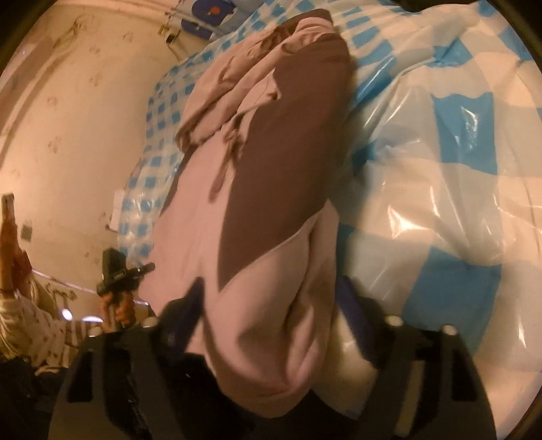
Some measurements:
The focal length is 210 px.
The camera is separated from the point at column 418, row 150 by 10 cm.
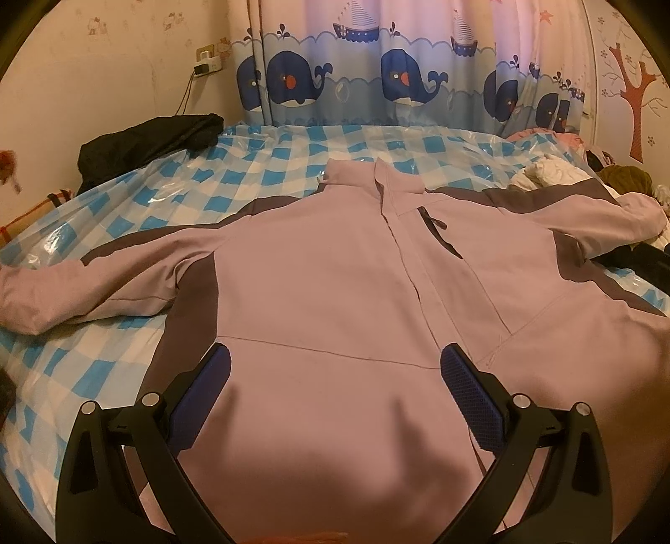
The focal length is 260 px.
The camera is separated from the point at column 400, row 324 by 20 cm.
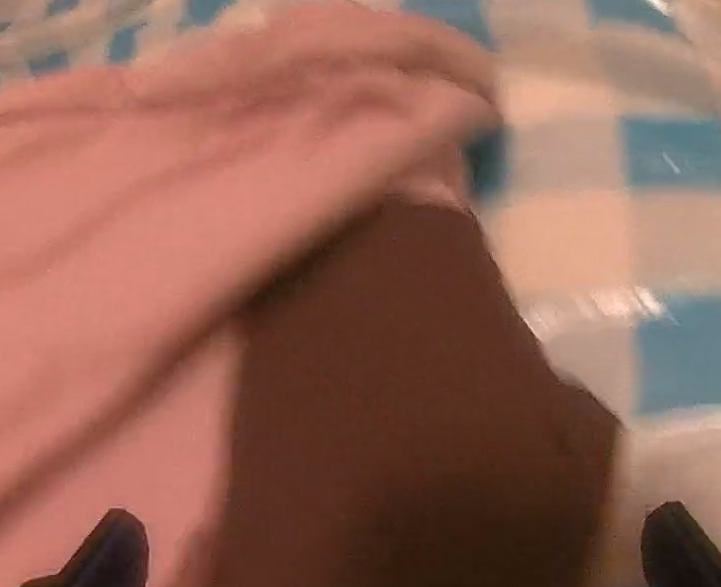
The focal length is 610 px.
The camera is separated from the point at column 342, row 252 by 18 cm.
